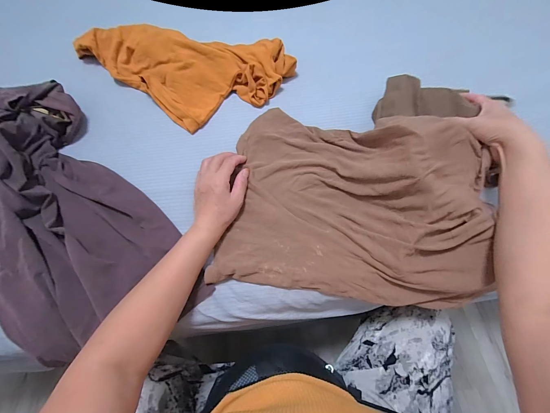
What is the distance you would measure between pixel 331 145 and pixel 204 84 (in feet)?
0.895

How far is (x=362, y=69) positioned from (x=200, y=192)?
705 millimetres

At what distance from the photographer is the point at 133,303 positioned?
30.4cm

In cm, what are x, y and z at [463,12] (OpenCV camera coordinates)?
(50.4, -51.9, 69.6)

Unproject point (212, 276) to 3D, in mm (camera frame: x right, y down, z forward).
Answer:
(-89, 99, 372)

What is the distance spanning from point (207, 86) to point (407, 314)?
1.843 ft

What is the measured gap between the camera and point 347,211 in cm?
41.1

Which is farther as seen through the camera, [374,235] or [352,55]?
[352,55]

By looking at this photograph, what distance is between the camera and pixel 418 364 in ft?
1.392

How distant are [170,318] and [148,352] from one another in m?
0.041

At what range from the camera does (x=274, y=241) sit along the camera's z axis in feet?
1.314

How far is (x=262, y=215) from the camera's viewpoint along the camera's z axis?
1.342ft

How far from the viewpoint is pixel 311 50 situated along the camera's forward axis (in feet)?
2.727

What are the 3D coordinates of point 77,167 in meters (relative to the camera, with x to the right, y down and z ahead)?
(-0.337, -0.067, 0.443)

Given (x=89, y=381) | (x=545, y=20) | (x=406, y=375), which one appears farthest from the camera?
(x=545, y=20)

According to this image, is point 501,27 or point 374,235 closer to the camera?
point 374,235

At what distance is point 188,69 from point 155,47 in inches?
3.30

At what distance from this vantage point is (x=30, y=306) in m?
0.358

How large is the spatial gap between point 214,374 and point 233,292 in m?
0.236

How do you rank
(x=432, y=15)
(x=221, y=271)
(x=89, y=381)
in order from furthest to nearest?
(x=432, y=15) → (x=221, y=271) → (x=89, y=381)

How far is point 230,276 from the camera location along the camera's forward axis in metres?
0.377

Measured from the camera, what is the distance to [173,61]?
1.607 ft

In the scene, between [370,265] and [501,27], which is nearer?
[370,265]
